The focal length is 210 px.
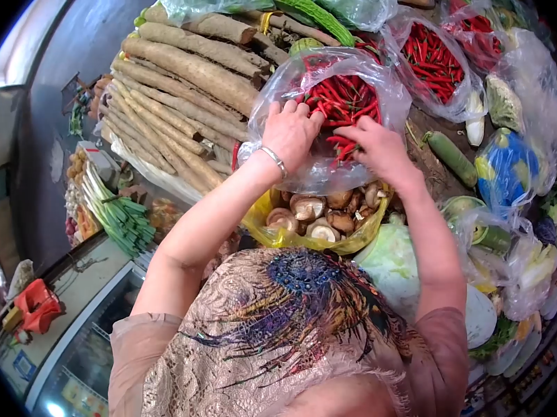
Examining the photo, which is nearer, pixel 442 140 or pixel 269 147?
pixel 269 147

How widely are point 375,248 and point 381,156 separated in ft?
0.63

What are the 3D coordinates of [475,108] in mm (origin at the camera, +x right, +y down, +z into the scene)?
(505, -261, 325)

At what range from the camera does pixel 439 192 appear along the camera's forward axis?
0.43 meters

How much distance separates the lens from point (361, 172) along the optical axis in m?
0.34

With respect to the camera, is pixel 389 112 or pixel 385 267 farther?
pixel 385 267

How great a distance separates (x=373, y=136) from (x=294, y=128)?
0.12 metres

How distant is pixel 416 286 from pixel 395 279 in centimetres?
5.3

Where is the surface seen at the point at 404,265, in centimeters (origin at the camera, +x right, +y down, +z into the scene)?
(23.8, 10.9, 34.7)

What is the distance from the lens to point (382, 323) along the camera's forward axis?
196mm

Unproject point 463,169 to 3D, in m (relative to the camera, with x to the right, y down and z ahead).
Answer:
(0.448, -0.097, 0.368)

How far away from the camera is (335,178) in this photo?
1.185 ft

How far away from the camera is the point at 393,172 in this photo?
281 mm

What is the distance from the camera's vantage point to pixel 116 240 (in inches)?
39.69

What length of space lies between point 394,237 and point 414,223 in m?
0.10

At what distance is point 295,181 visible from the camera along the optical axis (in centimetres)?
35.1

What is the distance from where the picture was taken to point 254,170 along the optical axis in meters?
0.28

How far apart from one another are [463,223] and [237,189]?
0.47m

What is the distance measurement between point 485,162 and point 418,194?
1.102 ft

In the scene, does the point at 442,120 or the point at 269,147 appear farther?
the point at 442,120

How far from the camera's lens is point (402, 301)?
1.206 feet
